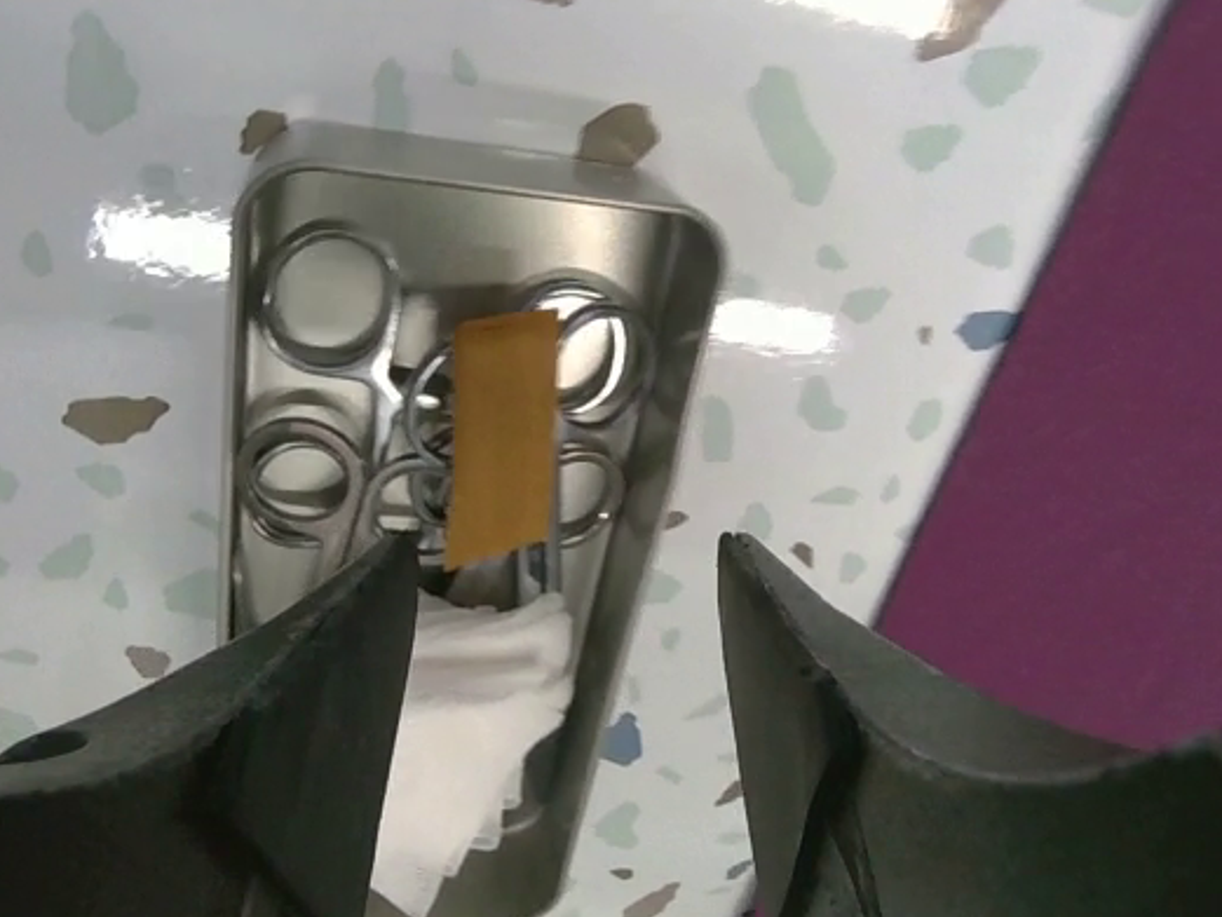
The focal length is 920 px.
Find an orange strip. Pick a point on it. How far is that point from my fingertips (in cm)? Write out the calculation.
Where the fingertips would meet: pixel (569, 546), depth ≈ 14.8 cm
Orange strip: pixel (503, 352), depth ≈ 17.4 cm
Ahead = object depth − fingertip depth = 17.4 − 14.8 = 2.6 cm
Right of the fingertips ≈ -1.4 cm
Down from the fingertips ≈ -3.2 cm
Straight-line distance = √(ahead² + right² + down²) = √(2.6² + (-1.4)² + (-3.2)²) = 4.4 cm
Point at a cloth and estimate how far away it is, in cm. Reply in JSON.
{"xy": [489, 681], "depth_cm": 20.7}
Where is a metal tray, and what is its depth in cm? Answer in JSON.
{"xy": [477, 223], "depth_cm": 18.4}
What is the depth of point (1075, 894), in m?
0.04
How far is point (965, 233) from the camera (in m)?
0.21
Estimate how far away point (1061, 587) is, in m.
0.28
